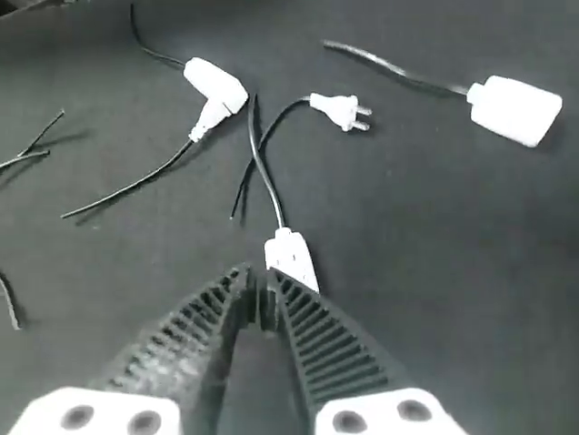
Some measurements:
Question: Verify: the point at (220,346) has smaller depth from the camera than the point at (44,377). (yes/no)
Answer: yes

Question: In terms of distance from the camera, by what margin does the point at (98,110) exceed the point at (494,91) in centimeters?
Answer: roughly 8.9 cm

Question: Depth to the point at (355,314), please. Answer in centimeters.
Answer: roughly 28.9 cm

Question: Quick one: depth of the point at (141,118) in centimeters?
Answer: roughly 36.0 cm

